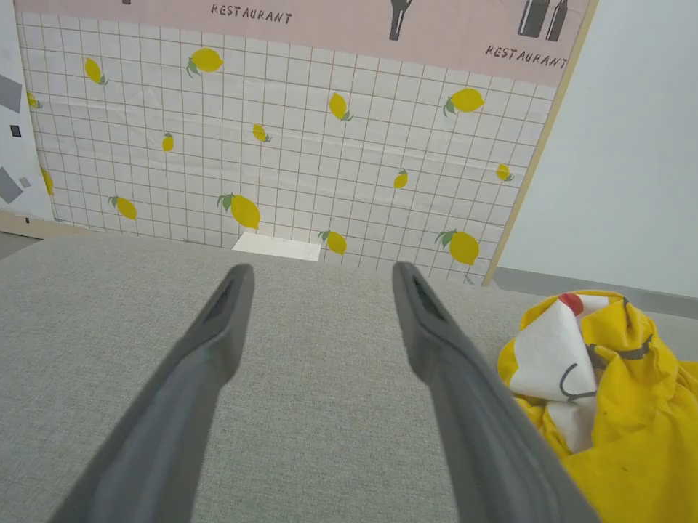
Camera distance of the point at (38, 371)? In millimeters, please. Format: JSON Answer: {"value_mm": 242}
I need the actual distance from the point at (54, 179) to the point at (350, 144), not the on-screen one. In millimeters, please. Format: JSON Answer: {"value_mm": 823}
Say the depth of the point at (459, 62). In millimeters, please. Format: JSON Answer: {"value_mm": 779}
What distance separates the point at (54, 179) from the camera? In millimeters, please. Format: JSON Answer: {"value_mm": 896}
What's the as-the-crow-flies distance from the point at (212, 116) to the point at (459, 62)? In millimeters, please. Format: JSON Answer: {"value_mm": 572}
